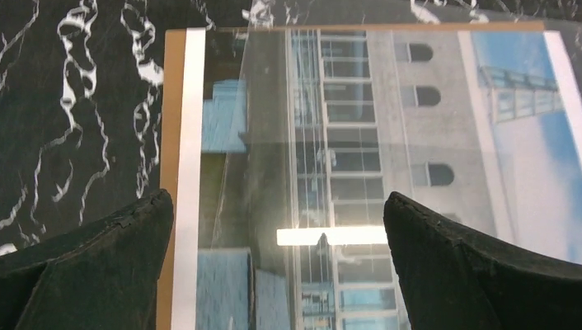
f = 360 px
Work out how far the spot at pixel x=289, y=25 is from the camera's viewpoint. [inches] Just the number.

10.9

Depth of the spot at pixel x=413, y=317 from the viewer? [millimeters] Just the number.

118

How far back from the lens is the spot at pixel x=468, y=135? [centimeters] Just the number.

25.9

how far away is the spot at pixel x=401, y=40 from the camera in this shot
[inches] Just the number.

11.0

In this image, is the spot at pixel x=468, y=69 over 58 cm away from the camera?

no

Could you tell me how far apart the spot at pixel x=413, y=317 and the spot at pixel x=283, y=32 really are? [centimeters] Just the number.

22.4

